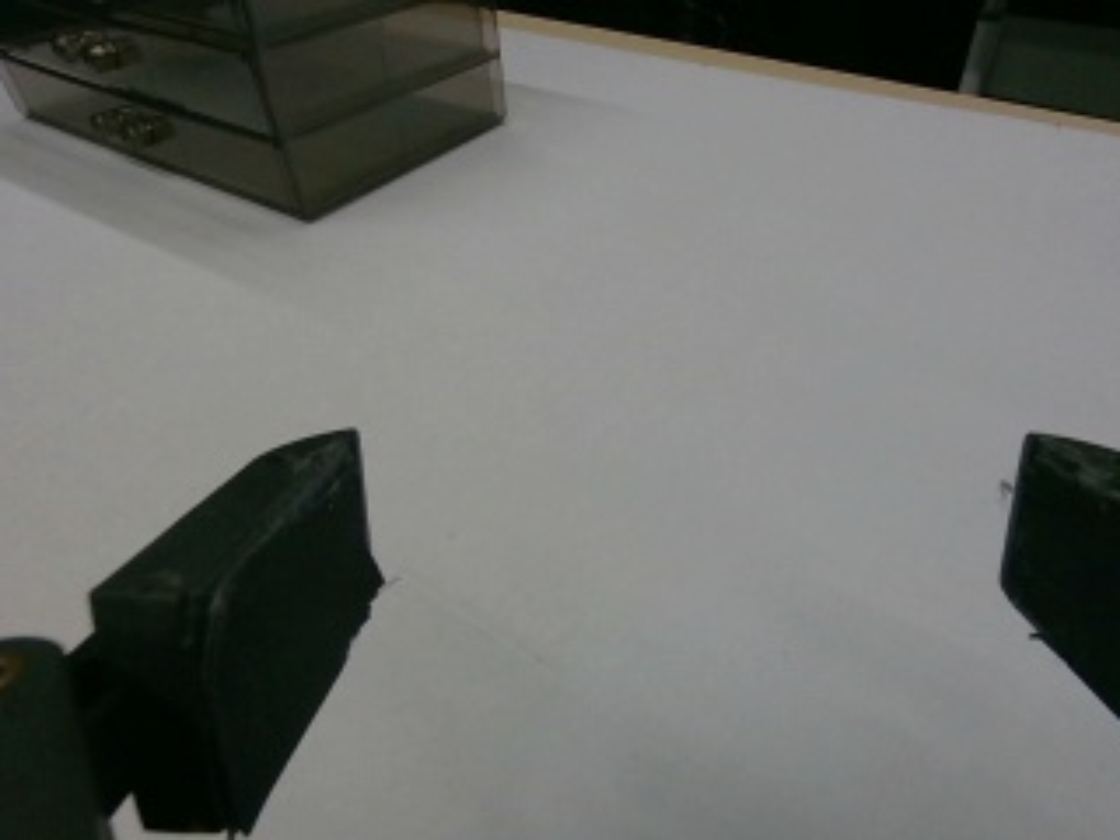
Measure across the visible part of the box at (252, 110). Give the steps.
True size ≈ 26.2 cm
Endpoints: (19, 110), (505, 110)
Size in the image = 505 - 19 = 486 px
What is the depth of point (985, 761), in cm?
14.6
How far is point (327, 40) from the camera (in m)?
0.30
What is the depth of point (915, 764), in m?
0.15
